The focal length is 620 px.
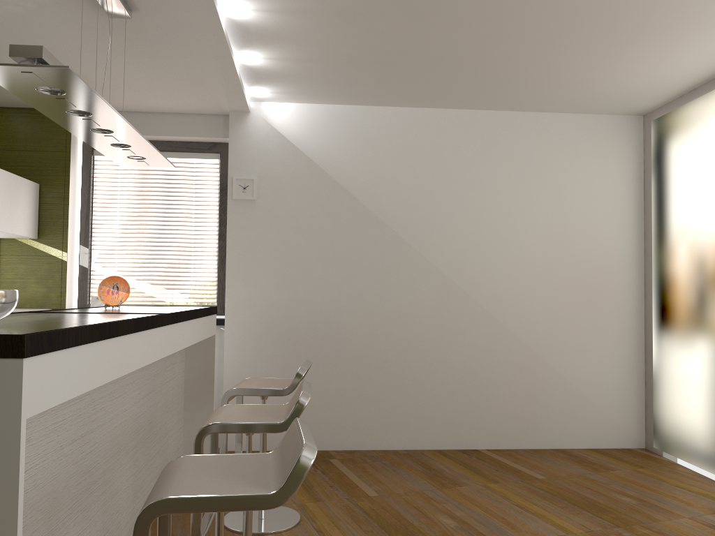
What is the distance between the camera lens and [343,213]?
195 inches

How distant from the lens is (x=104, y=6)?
3036mm

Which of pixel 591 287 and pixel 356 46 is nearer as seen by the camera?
pixel 356 46

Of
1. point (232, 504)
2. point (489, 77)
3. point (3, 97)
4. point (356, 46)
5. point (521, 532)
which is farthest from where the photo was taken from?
point (3, 97)

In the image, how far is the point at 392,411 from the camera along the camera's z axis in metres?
4.92

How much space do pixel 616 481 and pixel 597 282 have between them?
64.2 inches

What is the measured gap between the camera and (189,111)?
4.92 metres

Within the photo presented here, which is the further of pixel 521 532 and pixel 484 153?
pixel 484 153

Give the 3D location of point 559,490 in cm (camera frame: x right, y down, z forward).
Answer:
(128, 142, 393)

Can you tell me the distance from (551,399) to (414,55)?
2916mm

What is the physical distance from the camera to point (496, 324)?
197 inches

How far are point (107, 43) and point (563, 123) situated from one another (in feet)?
11.5

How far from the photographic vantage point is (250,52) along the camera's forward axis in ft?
12.9

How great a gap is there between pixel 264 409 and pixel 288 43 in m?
2.28

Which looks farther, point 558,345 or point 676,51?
point 558,345

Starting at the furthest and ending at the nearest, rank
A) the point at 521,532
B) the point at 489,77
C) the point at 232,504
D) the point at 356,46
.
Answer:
the point at 489,77, the point at 356,46, the point at 521,532, the point at 232,504

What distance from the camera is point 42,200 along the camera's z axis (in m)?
4.88

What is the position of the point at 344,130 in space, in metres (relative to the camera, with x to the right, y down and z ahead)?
(-0.10, -1.11, 4.98)

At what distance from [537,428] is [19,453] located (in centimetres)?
432

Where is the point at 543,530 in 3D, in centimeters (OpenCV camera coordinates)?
(98, 139, 326)

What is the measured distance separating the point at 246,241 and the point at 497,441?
256 centimetres

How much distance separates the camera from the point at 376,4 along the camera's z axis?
3.25 m

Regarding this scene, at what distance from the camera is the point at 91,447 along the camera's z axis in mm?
2456
